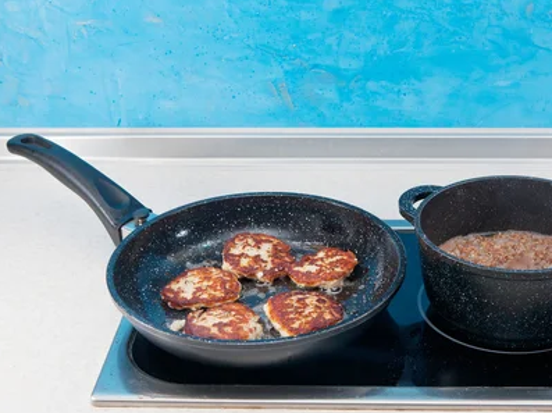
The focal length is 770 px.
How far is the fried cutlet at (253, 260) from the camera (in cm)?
104.8
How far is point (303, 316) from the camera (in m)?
0.925
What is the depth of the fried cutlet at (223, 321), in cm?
90.2
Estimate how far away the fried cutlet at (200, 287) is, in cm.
98.2
